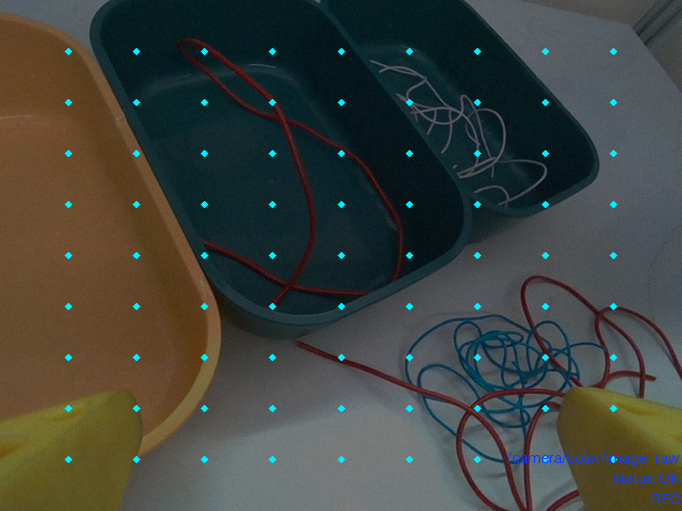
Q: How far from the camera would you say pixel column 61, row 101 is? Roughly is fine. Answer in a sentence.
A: Pixel column 61, row 101 sits 26 centimetres from the camera.
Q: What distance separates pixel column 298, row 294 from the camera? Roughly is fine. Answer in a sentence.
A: Seen from the camera, pixel column 298, row 294 lies at a depth of 26 centimetres.
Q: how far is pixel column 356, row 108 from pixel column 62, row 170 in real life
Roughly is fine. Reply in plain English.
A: Straight-line distance, pixel column 62, row 170 to pixel column 356, row 108: 20 centimetres.
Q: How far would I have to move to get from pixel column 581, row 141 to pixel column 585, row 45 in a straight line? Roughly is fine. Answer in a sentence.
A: Measured in 3D, the distance from pixel column 581, row 141 to pixel column 585, row 45 is 34 centimetres.
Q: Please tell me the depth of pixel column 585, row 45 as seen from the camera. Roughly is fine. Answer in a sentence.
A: Looking through the camera, pixel column 585, row 45 is about 58 centimetres away.
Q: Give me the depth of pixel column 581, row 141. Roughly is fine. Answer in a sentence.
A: Looking through the camera, pixel column 581, row 141 is about 34 centimetres away.
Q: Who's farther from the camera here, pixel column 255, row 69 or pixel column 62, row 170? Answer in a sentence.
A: Measured from the camera, the farther of pixel column 255, row 69 and pixel column 62, row 170 is pixel column 255, row 69.
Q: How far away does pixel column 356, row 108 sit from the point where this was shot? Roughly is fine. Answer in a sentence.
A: The estimated depth of pixel column 356, row 108 from the camera is 31 centimetres.
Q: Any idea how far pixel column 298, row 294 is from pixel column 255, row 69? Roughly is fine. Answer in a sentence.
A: As the crow flies, pixel column 298, row 294 to pixel column 255, row 69 is 20 centimetres.
